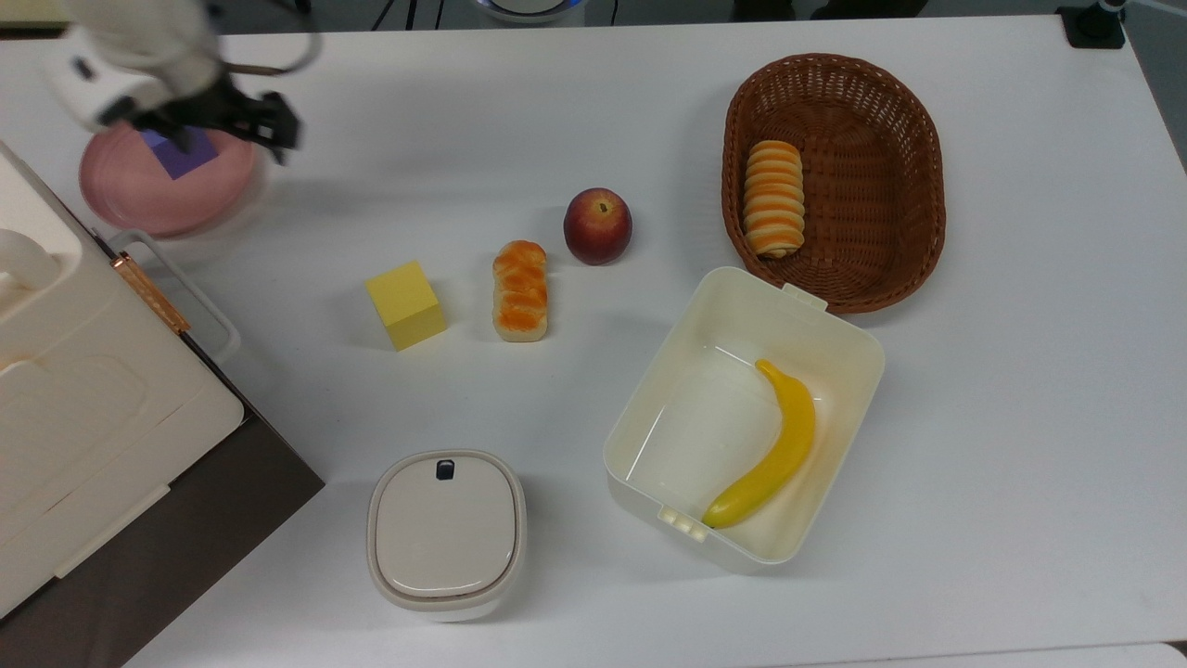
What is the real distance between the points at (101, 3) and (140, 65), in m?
0.072
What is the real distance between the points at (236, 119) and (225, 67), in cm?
5.5
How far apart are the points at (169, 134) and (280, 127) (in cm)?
12.6
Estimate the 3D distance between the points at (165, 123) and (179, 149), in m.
0.062
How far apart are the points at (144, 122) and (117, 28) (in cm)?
22.5
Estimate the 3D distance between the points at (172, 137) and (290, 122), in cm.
11.9
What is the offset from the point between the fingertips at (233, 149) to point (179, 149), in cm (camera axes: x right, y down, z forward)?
-4.6, 0.3, -1.5
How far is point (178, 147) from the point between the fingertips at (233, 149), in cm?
4.9
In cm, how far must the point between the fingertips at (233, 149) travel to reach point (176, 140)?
5.1
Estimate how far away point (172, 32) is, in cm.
59.3
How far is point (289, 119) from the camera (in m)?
0.762
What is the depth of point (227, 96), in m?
0.700
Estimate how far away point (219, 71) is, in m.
0.681
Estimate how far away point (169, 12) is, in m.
0.577
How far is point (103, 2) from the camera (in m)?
0.532
